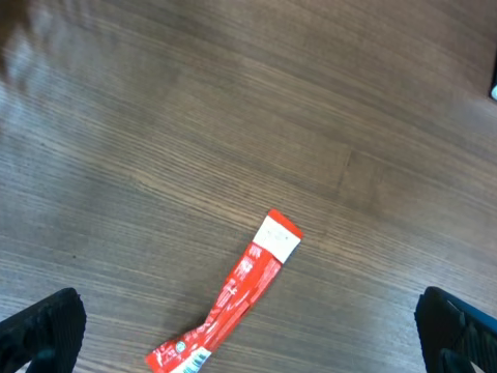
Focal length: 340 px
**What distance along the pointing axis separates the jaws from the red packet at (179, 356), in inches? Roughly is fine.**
4 inches

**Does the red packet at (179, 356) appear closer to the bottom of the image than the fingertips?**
Yes

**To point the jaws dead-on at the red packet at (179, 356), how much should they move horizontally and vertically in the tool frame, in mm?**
Left 51 millimetres and down 142 millimetres

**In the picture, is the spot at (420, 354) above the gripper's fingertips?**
No

